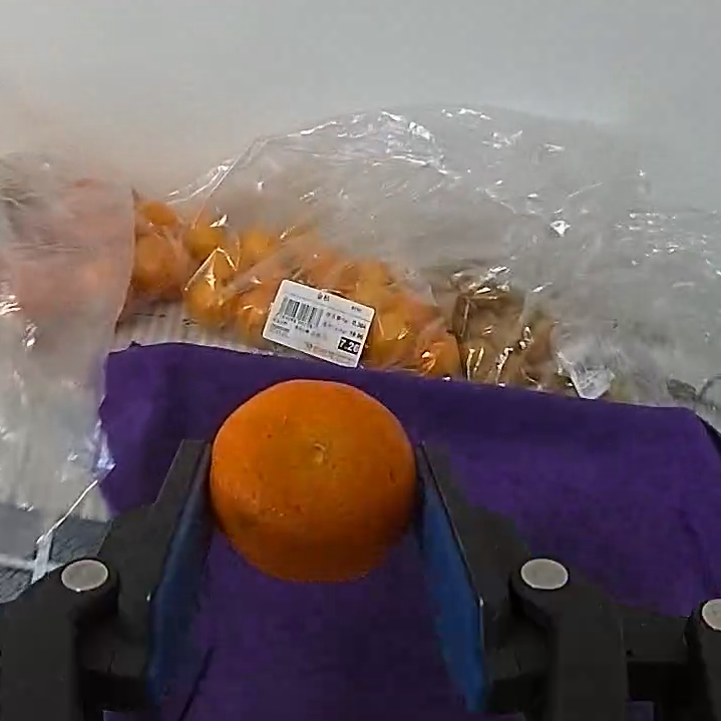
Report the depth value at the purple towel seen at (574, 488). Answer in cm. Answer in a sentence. From where the picture was taken, the purple towel seen at (574, 488) is about 31 centimeters away.
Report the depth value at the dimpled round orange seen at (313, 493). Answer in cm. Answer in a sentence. From where the picture was taken, the dimpled round orange seen at (313, 493) is about 10 centimeters away.
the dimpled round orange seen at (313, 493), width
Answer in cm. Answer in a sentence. The real width of the dimpled round orange seen at (313, 493) is roughly 4 centimeters.
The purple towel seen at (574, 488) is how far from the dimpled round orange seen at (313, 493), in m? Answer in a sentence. The segment joining the dimpled round orange seen at (313, 493) and the purple towel seen at (574, 488) has a length of 0.27 meters.
